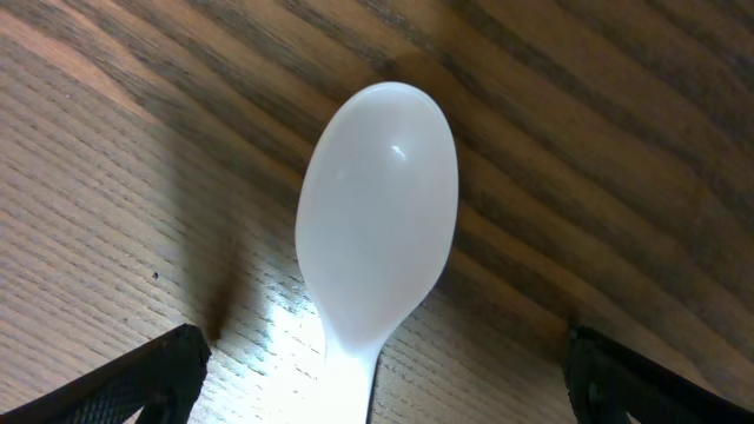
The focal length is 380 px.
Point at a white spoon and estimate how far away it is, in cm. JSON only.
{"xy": [378, 204], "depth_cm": 8.3}
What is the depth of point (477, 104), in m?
0.080
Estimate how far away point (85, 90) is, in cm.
8.2
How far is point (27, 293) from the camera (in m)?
0.098
